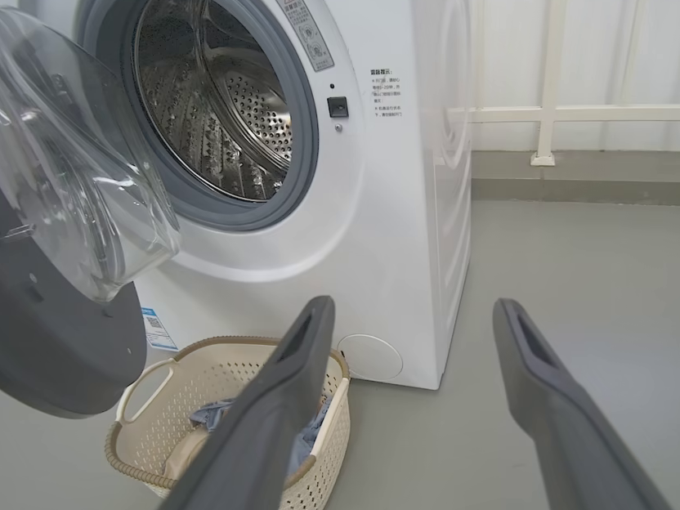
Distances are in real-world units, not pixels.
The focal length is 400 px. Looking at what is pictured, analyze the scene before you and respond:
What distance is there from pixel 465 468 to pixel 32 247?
1.700 ft

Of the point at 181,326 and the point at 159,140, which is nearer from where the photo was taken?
the point at 159,140

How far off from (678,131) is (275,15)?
1225mm

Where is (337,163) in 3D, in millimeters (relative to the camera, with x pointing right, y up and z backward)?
(-3, 104, -468)

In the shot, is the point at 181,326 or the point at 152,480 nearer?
the point at 152,480

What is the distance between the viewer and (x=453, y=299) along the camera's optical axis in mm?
684

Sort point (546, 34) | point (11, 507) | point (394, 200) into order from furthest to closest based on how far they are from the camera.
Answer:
point (546, 34), point (11, 507), point (394, 200)

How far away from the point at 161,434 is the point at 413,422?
347mm

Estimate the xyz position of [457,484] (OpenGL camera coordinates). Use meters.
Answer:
(0.148, -0.293, -0.506)

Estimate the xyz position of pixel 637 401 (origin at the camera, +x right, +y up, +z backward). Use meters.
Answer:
(0.431, -0.216, -0.536)

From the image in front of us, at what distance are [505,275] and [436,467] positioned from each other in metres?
0.455

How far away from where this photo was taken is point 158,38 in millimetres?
591

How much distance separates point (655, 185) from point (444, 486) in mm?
941

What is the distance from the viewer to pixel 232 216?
0.587 metres

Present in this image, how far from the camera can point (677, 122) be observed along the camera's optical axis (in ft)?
3.344

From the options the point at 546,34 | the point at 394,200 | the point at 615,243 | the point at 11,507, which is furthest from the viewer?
the point at 546,34

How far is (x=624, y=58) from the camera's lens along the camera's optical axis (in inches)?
36.68

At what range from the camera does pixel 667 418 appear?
1.659 feet

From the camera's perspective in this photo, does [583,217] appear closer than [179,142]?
No

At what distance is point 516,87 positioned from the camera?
1.065m

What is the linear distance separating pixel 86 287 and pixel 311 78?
0.278 m

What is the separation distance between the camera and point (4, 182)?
274 mm

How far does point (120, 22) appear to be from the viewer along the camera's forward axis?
1.625 feet
